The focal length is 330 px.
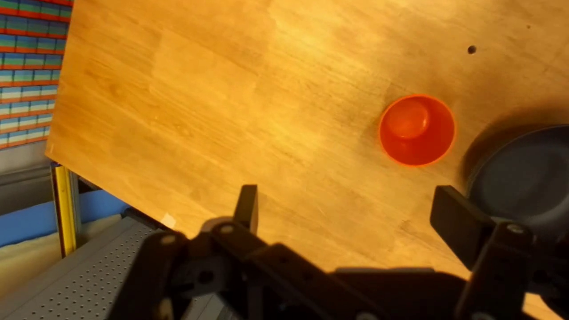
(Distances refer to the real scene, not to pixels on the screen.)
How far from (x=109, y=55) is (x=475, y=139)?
53.5 cm

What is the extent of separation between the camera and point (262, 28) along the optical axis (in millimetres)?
432

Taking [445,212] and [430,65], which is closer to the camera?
[445,212]

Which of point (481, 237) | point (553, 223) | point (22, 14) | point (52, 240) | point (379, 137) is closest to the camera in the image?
point (481, 237)

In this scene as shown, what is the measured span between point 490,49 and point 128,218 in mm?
1259

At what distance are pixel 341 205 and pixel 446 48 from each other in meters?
0.24

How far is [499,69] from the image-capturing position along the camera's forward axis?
377mm

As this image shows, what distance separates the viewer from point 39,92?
85.7cm

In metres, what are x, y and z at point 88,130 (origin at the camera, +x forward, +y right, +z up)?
(0.554, -0.334, 0.053)

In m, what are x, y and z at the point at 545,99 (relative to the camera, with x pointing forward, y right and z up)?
(0.374, 0.298, 0.071)

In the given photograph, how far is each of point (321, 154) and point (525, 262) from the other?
371 millimetres

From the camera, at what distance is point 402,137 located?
1.381 ft

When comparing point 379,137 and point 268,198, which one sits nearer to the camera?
point 379,137

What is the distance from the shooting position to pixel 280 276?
8.4 centimetres

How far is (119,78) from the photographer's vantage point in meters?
0.51

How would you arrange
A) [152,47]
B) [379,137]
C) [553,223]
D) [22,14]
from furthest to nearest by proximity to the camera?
[22,14] > [152,47] > [553,223] > [379,137]

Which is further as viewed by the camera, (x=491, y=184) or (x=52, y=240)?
(x=52, y=240)

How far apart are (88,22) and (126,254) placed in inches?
32.70

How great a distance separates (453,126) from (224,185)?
0.33 m

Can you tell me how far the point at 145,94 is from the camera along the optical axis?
506 millimetres

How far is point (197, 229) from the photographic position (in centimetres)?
55.1

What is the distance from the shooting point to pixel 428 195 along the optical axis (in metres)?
0.44

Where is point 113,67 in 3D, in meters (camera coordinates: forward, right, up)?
(0.508, -0.267, 0.146)
